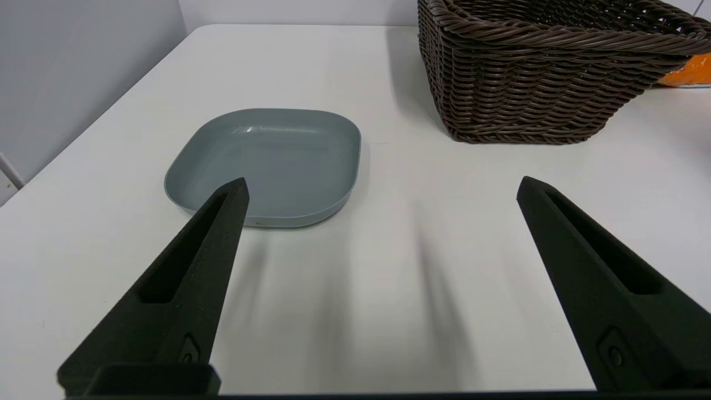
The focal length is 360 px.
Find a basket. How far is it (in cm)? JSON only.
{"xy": [539, 63], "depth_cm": 26.1}
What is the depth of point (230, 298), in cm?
20.5
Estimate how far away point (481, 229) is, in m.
0.250
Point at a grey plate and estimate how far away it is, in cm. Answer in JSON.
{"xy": [287, 148], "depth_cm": 31.6}
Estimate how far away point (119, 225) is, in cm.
24.7
